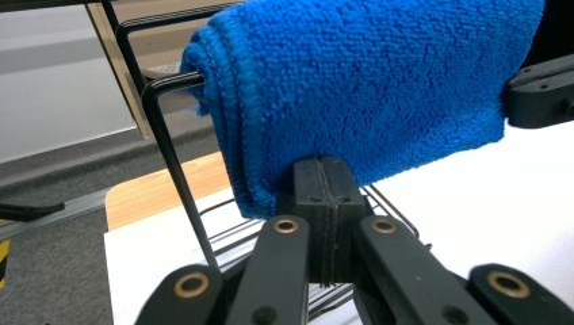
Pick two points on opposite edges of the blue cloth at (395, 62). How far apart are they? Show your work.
Physical span ≈ 14.7 cm
Edge pixels: (213, 124), (541, 14)
Span in the image = √((541 - 213)² + (124 - 14)²) = 346 px
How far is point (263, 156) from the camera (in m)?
0.115
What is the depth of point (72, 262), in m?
0.946
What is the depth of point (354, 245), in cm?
7.8
